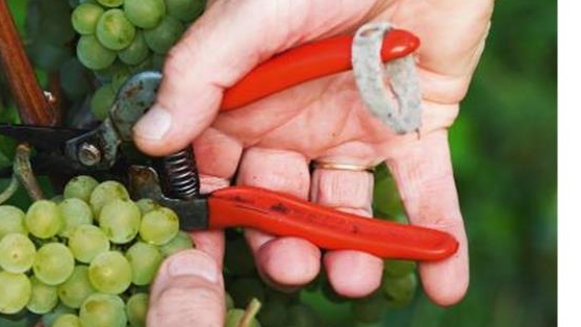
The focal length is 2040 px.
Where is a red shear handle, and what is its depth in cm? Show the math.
Position in the image: (324, 225)
Opposite edges: (207, 201), (454, 251)
Apparent size = √((454 − 207)² + (251 − 201)²) = 252 px
True size ≈ 9.6 cm
Distance = focal length × true size / apparent size = 2040 × 9.6 / 252 = 77.7 cm
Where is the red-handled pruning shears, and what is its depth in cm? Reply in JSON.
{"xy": [244, 200], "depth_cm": 77.6}
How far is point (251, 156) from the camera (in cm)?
81.6
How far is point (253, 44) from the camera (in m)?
0.753
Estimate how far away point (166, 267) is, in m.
0.741
